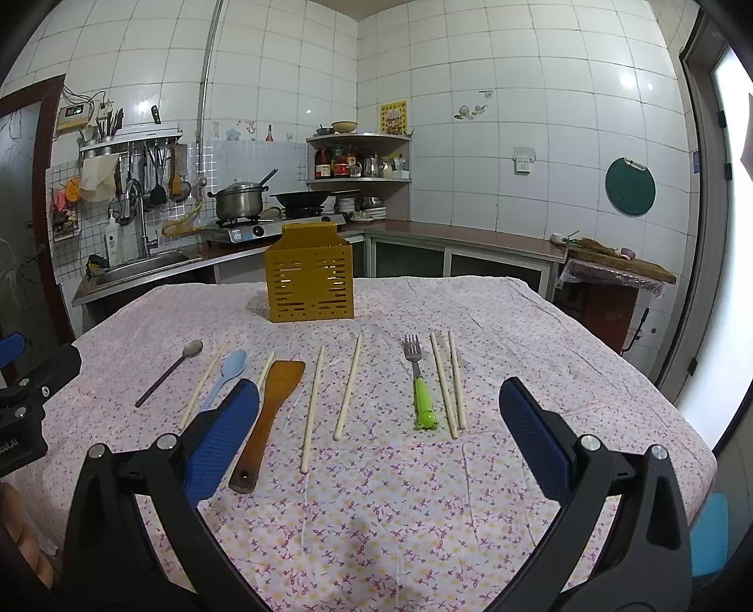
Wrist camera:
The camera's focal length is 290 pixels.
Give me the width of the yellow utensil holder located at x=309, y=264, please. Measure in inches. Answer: 5.9 in
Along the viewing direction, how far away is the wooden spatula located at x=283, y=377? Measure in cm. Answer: 34.4 cm
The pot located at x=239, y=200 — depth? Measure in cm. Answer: 120.0 cm
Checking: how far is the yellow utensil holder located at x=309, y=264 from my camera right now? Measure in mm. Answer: 480 mm
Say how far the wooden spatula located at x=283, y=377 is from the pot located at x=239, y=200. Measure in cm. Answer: 115.1 cm
